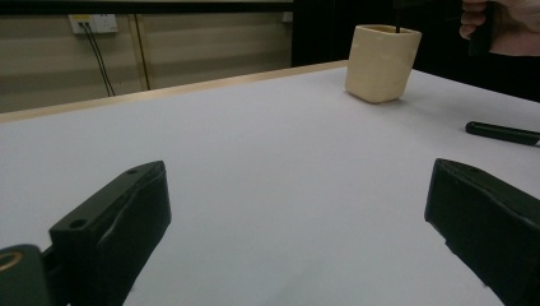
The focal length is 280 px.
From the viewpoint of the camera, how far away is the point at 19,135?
309 mm

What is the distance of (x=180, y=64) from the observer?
148.6 centimetres

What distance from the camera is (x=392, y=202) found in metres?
0.251

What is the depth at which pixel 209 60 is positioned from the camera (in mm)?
1572

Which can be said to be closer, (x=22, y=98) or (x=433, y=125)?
(x=433, y=125)

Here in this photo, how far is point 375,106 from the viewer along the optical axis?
0.444 m

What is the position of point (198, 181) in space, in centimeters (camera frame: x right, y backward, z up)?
(-6.8, -26.0, -2.7)

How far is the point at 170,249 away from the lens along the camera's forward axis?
7.67 inches

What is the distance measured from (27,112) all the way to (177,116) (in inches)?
9.38

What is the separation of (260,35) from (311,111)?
143.6 cm

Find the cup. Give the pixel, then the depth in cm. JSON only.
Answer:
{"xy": [383, 61], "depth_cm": 40.9}

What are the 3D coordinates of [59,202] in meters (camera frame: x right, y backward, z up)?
(-0.176, -0.228, -0.041)

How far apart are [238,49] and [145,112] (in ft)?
4.559

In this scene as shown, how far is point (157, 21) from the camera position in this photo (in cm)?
132.2

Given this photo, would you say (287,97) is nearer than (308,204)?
No

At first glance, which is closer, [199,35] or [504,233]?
[504,233]

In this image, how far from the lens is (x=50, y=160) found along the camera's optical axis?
276 mm

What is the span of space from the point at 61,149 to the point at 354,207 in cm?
30.4
